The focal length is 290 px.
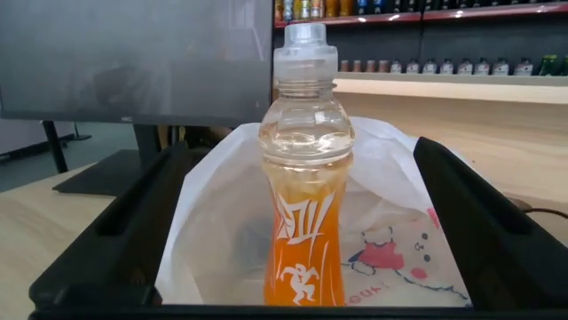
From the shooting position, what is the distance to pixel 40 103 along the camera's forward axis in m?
0.500

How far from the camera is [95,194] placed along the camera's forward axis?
0.476m

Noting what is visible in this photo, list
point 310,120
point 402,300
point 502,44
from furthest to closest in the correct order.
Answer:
point 502,44 → point 402,300 → point 310,120

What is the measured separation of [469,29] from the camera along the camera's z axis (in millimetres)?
1539

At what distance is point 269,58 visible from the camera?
42.6 centimetres

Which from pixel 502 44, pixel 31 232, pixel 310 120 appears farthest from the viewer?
pixel 502 44

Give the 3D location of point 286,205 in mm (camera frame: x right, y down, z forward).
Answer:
(4, 28, 184)

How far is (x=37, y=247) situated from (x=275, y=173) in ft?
1.206

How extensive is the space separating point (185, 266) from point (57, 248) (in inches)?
11.24

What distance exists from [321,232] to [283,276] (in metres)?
0.046

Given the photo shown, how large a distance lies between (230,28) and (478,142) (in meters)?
0.411

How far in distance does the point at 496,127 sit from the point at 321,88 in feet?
1.258

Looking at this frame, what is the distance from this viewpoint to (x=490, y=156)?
0.437 meters

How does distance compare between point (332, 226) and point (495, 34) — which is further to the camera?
point (495, 34)

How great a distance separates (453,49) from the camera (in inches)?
62.91

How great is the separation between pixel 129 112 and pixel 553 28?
190.1 cm

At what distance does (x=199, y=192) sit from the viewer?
0.188 m

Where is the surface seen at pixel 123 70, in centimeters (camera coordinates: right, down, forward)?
(-25.4, -14.6, 47.2)

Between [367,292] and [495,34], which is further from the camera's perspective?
[495,34]

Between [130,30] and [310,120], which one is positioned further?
[130,30]

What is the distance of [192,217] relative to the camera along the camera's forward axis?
18.1 centimetres

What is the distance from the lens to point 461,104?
422mm

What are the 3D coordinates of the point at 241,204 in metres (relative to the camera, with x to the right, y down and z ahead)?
(-0.035, 0.040, 0.264)
